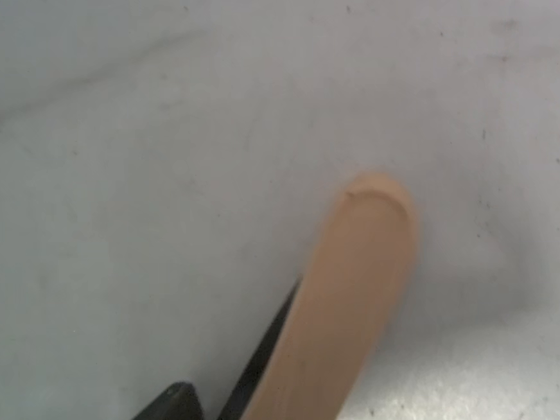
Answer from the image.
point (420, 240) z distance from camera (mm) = 99
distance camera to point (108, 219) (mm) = 102
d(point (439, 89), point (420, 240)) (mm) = 34
